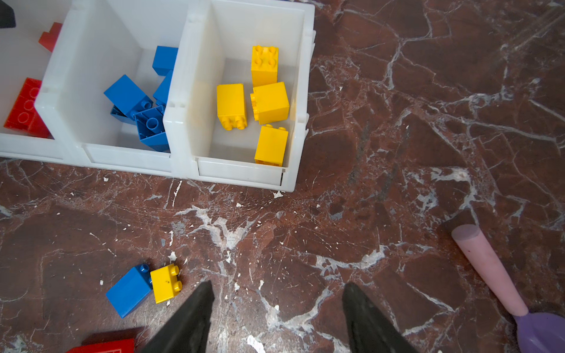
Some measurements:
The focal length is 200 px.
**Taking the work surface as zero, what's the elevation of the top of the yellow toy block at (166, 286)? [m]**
0.016 m

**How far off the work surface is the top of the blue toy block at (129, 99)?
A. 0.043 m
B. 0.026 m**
A

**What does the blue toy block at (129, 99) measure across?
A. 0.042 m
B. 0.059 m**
A

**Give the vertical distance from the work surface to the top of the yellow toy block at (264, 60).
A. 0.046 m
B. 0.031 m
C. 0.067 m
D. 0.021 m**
A

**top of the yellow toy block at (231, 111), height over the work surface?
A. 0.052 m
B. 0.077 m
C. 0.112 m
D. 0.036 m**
D

